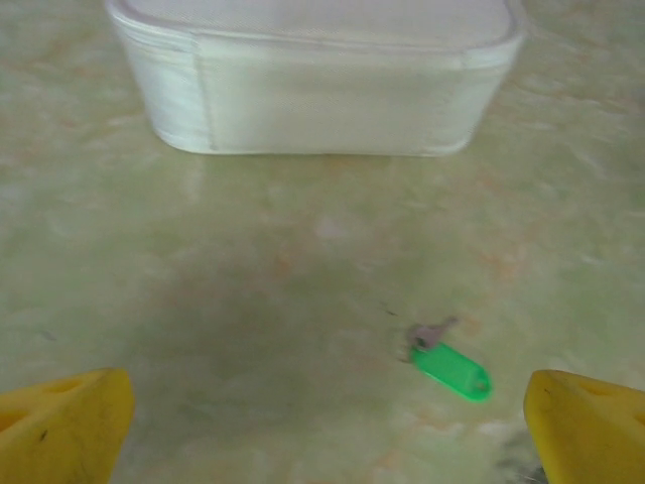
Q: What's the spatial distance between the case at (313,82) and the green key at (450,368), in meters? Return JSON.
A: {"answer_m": 0.186}
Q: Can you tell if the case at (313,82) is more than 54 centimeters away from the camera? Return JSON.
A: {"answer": false}
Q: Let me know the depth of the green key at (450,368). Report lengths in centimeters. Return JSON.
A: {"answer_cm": 22.5}
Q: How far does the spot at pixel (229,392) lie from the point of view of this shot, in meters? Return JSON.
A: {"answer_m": 0.209}
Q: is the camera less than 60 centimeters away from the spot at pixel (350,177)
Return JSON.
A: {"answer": true}
